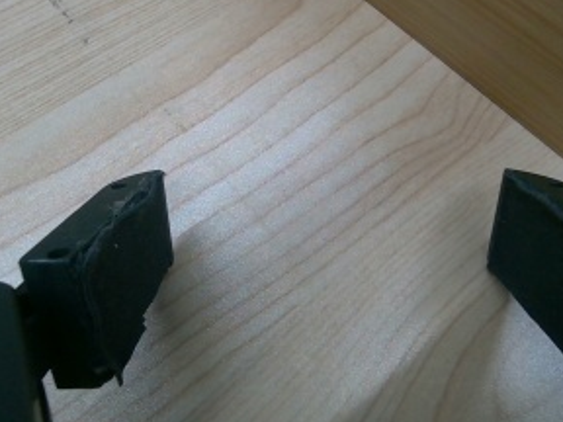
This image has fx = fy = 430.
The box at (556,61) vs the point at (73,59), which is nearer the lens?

box at (556,61)

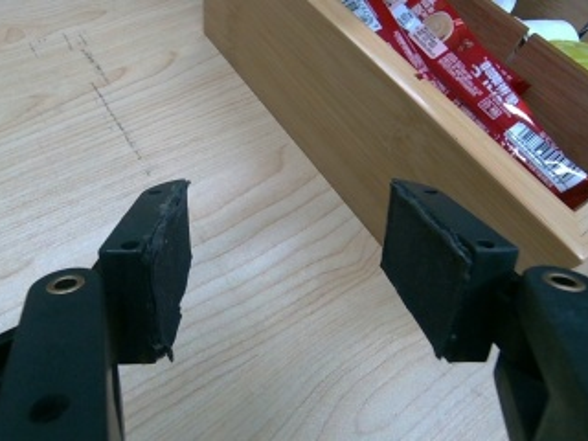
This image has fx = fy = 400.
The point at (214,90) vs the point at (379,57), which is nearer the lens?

point at (379,57)

